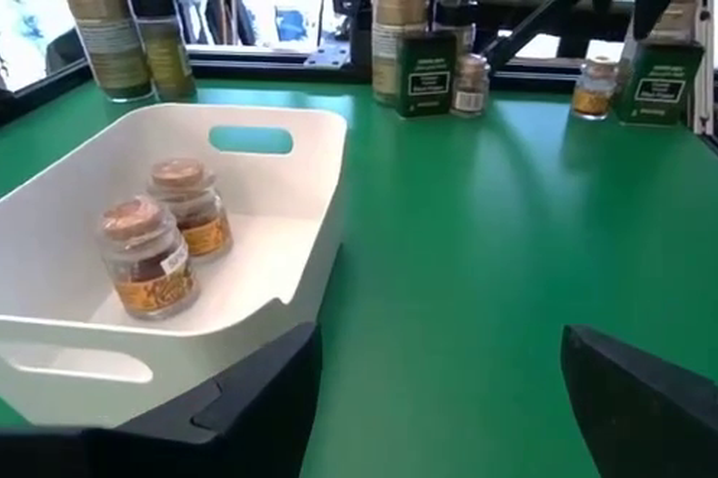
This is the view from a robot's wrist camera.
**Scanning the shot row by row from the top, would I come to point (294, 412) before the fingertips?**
nope

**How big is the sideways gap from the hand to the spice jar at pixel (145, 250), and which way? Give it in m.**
left: 0.132m

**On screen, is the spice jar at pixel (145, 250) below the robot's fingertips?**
nope

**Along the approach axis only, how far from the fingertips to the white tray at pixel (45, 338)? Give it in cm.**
4.0cm

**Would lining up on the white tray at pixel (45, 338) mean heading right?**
nope

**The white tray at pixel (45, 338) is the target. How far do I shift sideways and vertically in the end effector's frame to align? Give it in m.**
left: 0.124m; down: 0.020m

